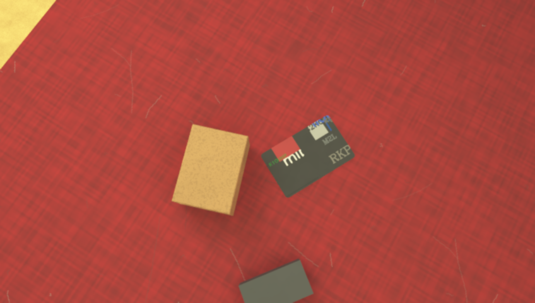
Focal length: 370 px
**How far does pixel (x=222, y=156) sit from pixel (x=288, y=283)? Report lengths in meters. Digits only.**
0.13

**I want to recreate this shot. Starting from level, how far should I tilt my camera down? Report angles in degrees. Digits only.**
78

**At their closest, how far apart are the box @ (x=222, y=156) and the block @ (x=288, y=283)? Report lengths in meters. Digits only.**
0.06

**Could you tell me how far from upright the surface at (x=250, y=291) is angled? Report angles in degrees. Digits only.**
90

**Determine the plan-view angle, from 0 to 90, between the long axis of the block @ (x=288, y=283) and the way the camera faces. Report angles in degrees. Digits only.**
66

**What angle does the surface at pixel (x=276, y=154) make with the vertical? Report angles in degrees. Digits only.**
90

